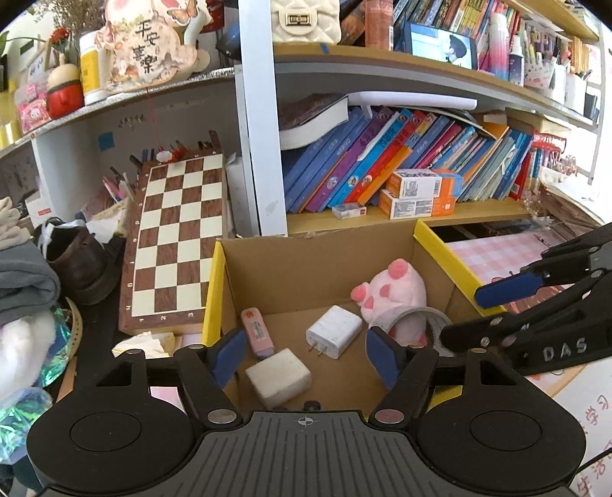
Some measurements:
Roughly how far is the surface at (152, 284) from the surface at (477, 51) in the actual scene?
Roughly 0.696 metres
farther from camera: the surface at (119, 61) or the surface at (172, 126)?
The surface at (172, 126)
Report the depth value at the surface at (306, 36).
Roughly 0.292 metres
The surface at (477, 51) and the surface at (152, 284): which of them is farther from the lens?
The surface at (477, 51)
